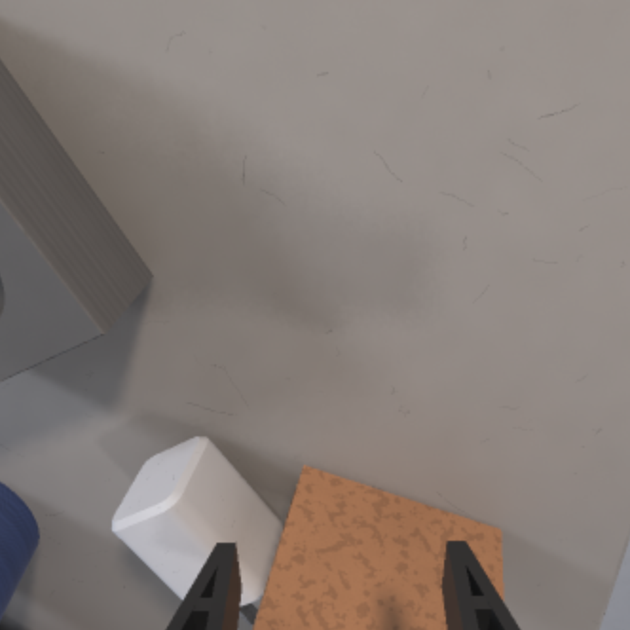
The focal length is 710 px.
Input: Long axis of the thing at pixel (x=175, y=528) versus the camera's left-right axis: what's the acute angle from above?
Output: about 56°
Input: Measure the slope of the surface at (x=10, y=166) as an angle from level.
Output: about 90°
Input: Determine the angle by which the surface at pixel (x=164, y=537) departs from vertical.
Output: about 90°
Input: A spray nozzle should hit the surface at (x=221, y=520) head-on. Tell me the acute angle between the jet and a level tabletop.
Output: about 1°
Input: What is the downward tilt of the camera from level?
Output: about 58°
